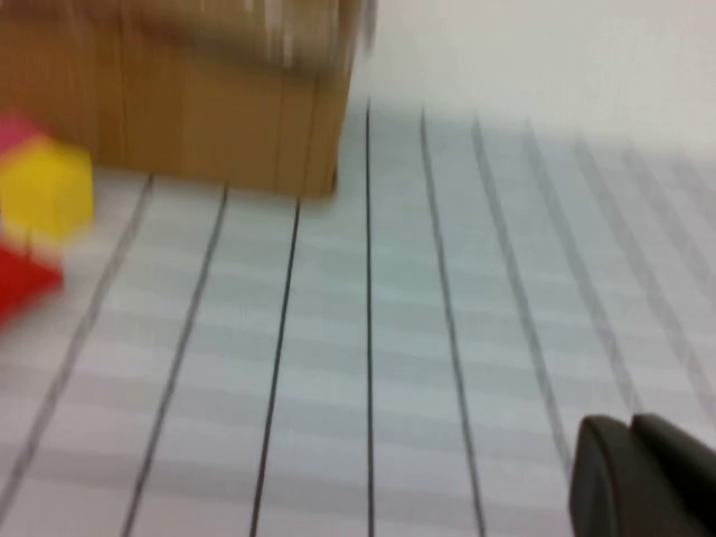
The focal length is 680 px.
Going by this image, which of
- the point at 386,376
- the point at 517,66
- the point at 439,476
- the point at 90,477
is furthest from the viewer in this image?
the point at 517,66

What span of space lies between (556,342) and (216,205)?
0.224 m

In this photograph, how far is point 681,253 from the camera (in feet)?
1.615

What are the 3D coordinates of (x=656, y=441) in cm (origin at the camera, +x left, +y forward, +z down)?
(-4.5, 10.3, 2.4)

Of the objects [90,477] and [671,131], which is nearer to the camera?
[90,477]

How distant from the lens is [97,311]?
34.2 centimetres

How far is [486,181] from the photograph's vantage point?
52.1cm

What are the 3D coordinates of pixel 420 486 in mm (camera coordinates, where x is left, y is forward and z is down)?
(-28, 299, 89)

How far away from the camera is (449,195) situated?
1.627ft

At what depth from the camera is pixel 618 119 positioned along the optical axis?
1.980ft

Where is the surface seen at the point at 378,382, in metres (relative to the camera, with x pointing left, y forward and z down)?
(-0.011, 0.342, 0.050)

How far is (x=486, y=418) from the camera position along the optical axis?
33.7 cm

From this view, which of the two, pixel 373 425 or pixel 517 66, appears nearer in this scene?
pixel 373 425

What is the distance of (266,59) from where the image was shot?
38.5cm

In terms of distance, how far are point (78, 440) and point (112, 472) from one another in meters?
0.022

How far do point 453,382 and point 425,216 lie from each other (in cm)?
15.1

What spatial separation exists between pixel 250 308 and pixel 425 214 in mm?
161

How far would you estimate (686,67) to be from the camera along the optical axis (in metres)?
0.577

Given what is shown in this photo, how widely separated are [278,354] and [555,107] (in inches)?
14.98

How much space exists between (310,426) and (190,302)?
0.324 ft

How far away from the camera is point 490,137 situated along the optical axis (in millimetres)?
582

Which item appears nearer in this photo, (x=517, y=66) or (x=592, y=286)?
(x=592, y=286)

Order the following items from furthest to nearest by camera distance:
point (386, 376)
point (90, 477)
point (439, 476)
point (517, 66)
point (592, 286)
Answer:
point (517, 66) → point (592, 286) → point (386, 376) → point (439, 476) → point (90, 477)
